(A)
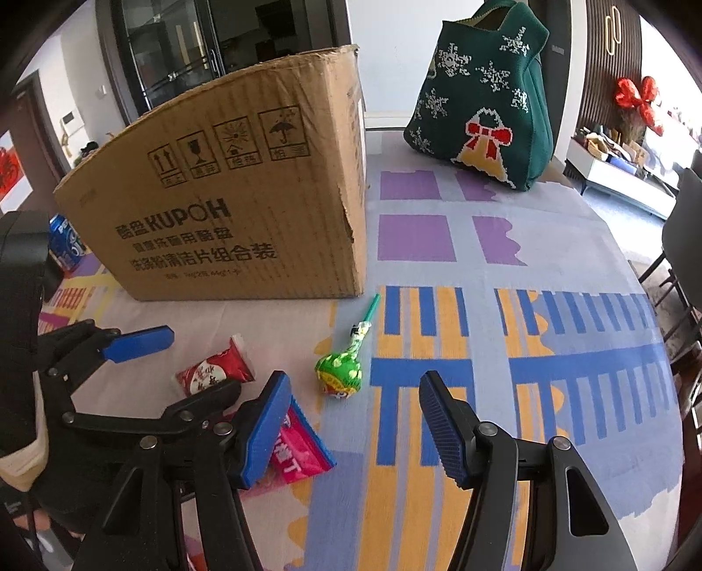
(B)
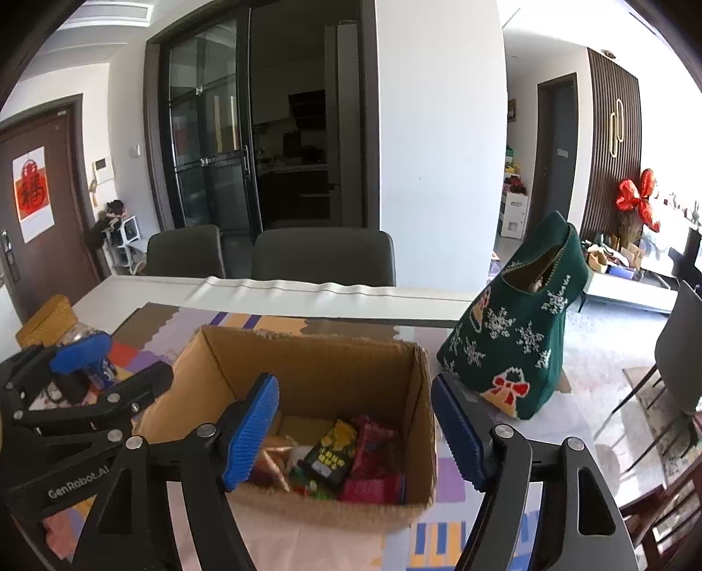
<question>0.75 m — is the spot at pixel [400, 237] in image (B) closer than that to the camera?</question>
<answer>No</answer>
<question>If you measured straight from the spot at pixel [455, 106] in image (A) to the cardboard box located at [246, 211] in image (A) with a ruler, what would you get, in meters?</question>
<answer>Roughly 0.233 m</answer>
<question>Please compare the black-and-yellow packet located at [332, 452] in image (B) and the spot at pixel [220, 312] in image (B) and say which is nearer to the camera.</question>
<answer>The black-and-yellow packet located at [332, 452] in image (B)</answer>
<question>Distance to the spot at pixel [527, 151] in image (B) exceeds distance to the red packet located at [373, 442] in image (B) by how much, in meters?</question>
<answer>Roughly 2.187 m</answer>
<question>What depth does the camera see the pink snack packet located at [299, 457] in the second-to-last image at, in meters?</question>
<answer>Roughly 0.116 m</answer>
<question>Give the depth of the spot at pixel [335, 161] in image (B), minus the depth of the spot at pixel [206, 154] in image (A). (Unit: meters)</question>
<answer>1.283 m</answer>
